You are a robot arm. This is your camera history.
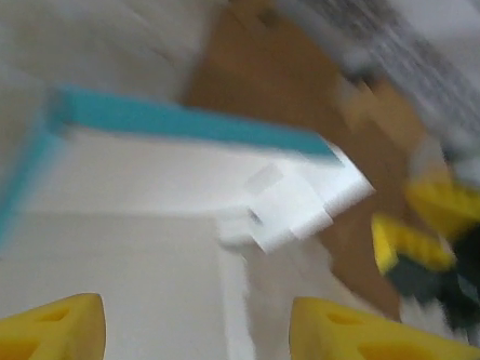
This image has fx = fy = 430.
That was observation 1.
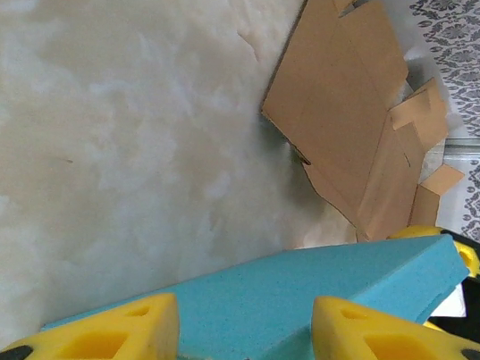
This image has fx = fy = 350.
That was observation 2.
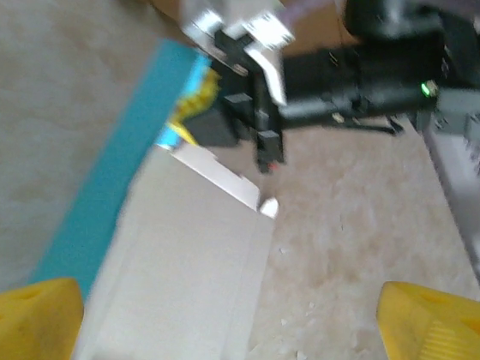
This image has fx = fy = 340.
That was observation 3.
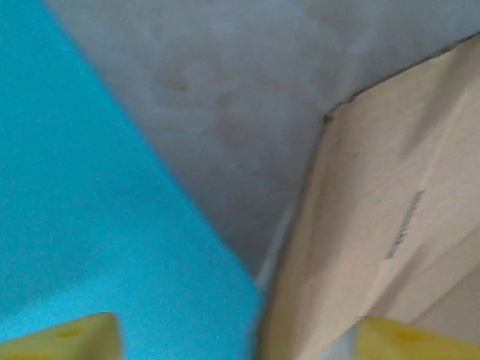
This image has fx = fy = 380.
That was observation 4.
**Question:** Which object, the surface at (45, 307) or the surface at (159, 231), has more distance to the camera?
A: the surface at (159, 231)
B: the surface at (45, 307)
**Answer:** A: the surface at (159, 231)

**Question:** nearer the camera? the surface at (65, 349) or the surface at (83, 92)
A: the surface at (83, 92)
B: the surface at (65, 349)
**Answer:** B: the surface at (65, 349)

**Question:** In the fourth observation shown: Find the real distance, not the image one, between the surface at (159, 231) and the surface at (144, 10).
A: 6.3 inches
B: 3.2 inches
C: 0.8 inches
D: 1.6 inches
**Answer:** B: 3.2 inches

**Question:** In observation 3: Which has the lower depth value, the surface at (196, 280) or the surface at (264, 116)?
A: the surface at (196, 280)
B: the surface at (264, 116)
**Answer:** B: the surface at (264, 116)

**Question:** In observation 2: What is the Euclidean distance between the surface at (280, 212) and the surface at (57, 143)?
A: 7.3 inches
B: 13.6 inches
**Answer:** A: 7.3 inches

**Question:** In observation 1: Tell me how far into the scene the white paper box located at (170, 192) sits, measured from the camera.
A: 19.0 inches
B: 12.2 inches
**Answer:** B: 12.2 inches

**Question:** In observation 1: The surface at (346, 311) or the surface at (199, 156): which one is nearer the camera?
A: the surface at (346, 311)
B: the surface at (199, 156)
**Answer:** A: the surface at (346, 311)

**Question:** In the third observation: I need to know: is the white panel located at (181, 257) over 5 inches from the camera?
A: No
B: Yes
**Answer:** B: Yes

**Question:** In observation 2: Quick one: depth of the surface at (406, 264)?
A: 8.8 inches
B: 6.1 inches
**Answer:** B: 6.1 inches

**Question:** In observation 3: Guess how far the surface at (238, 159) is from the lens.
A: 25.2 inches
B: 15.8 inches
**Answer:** B: 15.8 inches

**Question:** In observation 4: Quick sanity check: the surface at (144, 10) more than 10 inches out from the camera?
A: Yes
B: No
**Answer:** B: No

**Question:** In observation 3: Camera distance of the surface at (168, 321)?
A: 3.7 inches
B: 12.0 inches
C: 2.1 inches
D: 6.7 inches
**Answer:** B: 12.0 inches

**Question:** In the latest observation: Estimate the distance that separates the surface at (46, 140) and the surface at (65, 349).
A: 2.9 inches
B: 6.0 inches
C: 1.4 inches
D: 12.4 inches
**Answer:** A: 2.9 inches

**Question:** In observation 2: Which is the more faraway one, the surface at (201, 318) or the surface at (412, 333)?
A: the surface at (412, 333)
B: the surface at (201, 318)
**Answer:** B: the surface at (201, 318)

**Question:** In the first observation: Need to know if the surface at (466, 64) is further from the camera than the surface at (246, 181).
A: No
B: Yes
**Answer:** B: Yes

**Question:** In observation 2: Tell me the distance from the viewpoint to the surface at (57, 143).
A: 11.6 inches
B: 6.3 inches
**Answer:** B: 6.3 inches

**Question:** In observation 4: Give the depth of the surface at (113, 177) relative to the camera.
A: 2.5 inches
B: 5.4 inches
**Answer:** B: 5.4 inches

